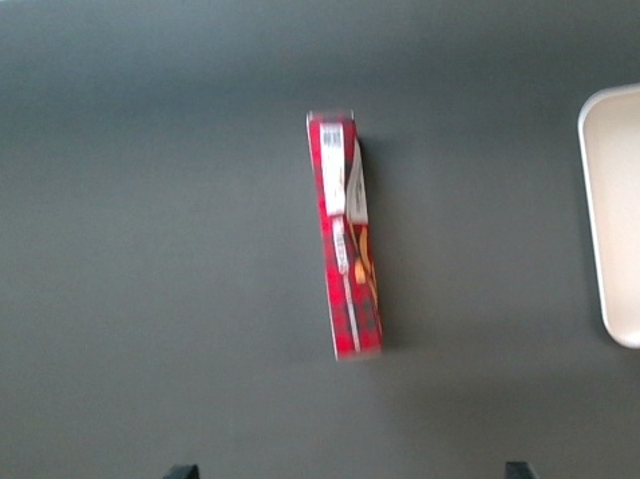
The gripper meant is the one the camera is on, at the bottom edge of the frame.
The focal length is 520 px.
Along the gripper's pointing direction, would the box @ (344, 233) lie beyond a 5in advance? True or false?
True.
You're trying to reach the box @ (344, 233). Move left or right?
Left.
